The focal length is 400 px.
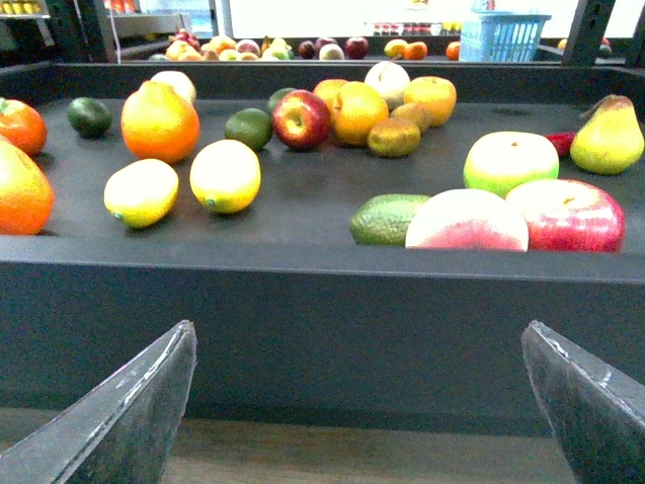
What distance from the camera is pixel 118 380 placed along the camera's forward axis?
75 mm

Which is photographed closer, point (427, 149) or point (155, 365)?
point (155, 365)

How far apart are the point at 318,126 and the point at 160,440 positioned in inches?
20.10

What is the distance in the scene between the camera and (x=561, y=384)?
8.5 cm

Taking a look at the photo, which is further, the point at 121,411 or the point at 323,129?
the point at 323,129

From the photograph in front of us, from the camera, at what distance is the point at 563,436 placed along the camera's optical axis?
0.280 feet

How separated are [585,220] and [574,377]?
0.222 m

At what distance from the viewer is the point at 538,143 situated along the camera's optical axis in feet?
1.264

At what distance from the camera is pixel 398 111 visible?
0.594m

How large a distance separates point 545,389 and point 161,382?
84 mm

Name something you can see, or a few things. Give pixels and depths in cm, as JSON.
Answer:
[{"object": "avocado", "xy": [389, 219], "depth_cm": 30.5}, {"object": "pear", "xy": [607, 136], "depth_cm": 46.2}]

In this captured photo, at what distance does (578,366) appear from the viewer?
0.080m

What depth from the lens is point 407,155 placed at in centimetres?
56.2

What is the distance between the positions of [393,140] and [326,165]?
95 millimetres

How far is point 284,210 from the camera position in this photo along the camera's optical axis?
0.416 meters

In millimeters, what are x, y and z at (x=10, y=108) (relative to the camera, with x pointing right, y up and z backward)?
(-409, 175, -526)

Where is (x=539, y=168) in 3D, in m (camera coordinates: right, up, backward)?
(0.201, 0.068, -0.371)
